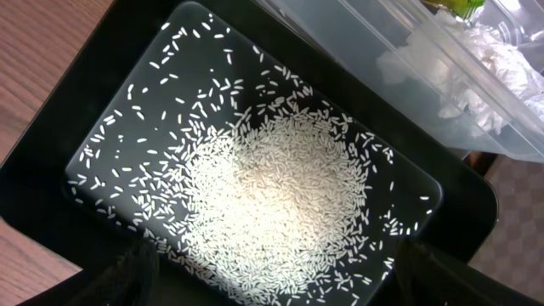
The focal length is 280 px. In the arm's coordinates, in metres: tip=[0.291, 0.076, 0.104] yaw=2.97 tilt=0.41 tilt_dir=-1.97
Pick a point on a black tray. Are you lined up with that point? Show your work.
Black tray: pixel (36, 209)
Spot straight below the gripper: (258, 190)
Error right in the image ~ -0.140 m
Error up in the image ~ -0.007 m
Image right, in the arm's axes = (cos(yaw), sin(yaw)) = (cos(2.97), sin(2.97)) = (-0.985, 0.171)
Image up, in the arm's axes = (-sin(yaw), cos(yaw)) = (-0.171, -0.985)
Move = error right * image right + error up * image up = -0.140 * (-0.985, 0.171) + (-0.007) * (-0.171, -0.985) = (0.139, -0.017) m
Target = tip + move = (0.291, 0.076) + (0.139, -0.017) = (0.430, 0.059) m
Distance to move = sqrt(0.139**2 + (-0.017)**2) = 0.140 m
Lined up (within 0.02 m)? 0.140 >= 0.02, so no
